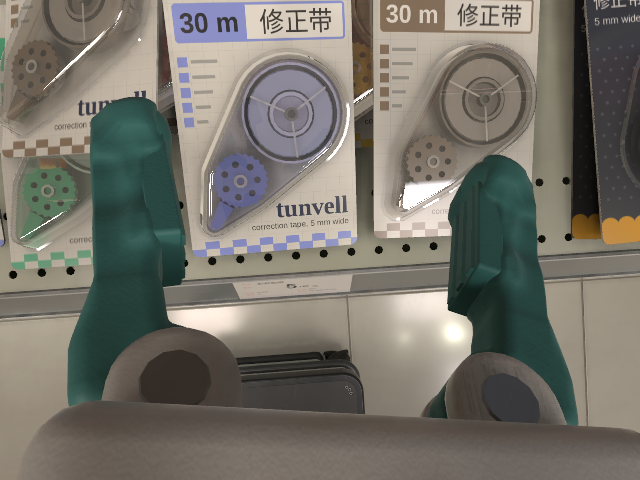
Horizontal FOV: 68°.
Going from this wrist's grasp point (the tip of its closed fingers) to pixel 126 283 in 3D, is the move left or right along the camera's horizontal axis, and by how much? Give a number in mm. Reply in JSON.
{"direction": "left", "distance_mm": 31}

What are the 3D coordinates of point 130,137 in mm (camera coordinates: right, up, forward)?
(-39, 21, 97)

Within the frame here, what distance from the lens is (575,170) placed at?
0.283 meters

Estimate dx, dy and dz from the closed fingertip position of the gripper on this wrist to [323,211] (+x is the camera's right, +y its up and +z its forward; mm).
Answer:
(2, -4, 151)

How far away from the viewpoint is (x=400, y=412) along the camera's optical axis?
3.968 feet

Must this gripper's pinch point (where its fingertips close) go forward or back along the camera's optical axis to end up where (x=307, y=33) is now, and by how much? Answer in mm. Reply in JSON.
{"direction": "forward", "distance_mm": 126}

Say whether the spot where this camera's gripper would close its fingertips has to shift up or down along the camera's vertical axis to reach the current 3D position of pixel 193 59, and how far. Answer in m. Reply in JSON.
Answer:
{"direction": "up", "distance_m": 0.073}

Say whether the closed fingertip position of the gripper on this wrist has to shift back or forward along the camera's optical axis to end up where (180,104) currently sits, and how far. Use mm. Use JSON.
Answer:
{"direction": "forward", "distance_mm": 126}

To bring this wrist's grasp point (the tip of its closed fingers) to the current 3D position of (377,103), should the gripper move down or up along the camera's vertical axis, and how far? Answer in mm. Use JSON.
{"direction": "up", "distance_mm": 56}

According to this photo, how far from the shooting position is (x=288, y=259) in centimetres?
28.1

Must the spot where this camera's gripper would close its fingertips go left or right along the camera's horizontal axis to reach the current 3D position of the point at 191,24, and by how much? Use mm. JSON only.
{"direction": "left", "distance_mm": 65}

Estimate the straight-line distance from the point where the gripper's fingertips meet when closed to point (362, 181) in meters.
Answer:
0.162

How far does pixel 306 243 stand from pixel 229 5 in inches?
5.17

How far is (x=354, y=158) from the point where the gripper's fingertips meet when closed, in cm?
15.0

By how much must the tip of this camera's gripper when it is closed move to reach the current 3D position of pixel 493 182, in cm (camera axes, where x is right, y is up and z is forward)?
(4.1, -0.6, -0.9)

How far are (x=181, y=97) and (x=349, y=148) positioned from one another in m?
0.093

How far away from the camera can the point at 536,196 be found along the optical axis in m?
0.285

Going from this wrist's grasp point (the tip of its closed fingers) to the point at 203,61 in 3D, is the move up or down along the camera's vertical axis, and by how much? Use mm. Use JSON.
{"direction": "up", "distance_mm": 72}

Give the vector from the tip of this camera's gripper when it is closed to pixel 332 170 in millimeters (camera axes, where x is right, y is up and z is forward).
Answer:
(7, 19, 146)

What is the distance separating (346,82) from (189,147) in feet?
0.300
